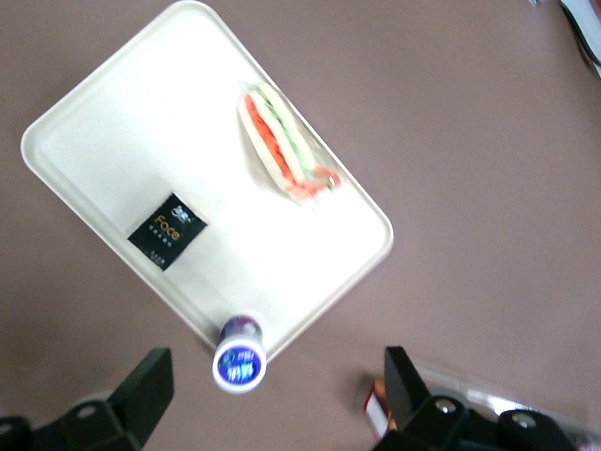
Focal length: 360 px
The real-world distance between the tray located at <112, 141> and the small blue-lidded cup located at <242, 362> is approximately 28.5 centimeters.
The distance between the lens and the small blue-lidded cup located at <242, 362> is 37.1 centimeters.
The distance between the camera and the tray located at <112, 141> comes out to 40.9 centimeters.
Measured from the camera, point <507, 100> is 47.7 centimeters away.
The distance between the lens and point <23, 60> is 38.9 centimeters.
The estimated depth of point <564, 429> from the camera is 53.7 centimeters.
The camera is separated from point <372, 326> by 47.8 centimeters.
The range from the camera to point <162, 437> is 45.1 centimeters.
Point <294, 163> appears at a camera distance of 42.1 centimeters.
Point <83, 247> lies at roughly 41.6 centimeters from the camera.
